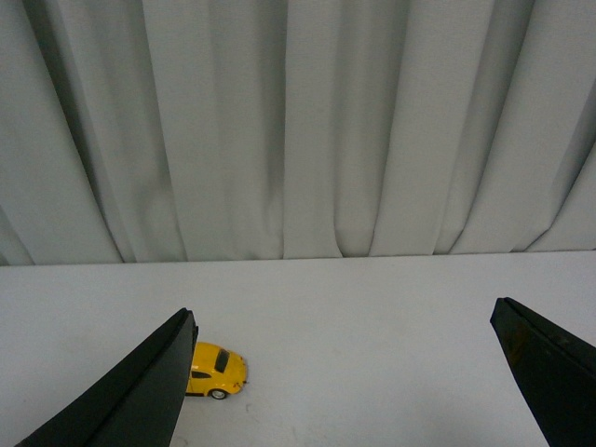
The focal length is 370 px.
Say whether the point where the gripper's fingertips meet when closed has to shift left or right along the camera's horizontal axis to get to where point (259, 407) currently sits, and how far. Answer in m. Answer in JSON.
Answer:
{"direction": "left", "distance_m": 0.045}

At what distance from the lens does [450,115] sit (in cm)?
40.0

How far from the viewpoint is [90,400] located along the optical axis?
7.0 centimetres

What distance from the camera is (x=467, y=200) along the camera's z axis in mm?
494

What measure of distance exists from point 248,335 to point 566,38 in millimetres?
448

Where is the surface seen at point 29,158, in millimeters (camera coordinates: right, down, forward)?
(-319, -82, 436)

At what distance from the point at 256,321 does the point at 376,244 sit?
0.204 meters

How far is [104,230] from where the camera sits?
1.679ft

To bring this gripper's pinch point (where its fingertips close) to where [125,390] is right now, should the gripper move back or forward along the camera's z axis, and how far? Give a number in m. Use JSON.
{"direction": "back", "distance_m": 0.029}

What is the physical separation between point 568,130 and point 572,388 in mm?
443

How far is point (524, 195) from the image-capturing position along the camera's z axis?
47.0cm

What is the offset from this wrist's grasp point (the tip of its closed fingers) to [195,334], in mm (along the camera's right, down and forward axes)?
(-37, 7, 3)

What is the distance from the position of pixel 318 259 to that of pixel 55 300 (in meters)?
0.360

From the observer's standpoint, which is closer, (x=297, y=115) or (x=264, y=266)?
(x=297, y=115)

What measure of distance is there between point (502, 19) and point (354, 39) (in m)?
0.150

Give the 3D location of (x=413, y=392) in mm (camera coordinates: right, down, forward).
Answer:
(114, 162, 363)

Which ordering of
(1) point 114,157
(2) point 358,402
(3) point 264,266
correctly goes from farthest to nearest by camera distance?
(3) point 264,266 → (1) point 114,157 → (2) point 358,402

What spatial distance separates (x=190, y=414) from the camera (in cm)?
34.4

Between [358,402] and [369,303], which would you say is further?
[369,303]

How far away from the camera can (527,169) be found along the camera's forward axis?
44.4cm

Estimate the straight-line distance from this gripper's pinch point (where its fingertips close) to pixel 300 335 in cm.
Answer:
34.4

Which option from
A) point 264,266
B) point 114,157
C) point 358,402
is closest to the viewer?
point 358,402

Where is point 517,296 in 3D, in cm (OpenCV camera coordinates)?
(28.5, 8.9, 47.9)

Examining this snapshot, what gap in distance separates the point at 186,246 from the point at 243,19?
302 millimetres

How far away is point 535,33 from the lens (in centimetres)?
35.9

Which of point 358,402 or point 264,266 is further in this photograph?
point 264,266

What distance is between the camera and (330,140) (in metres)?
0.423
